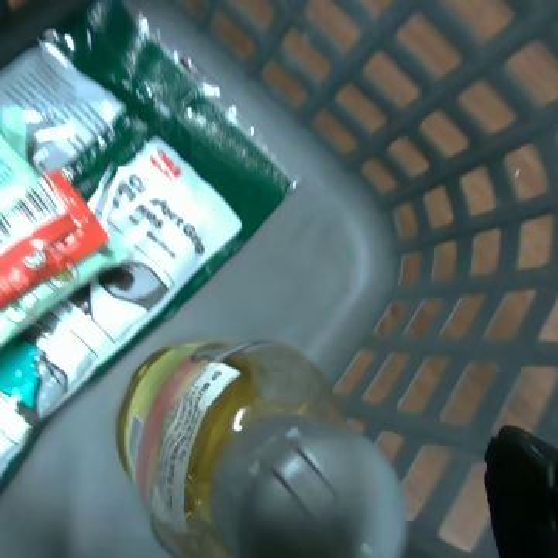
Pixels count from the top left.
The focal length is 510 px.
With col = int(2 * x / width), which index would the basket at (487, 241) get, column 1 or column 0?
column 1

Which side, right or left, should the arm veer to deliberately nudge the basket at (487, 241)?
right

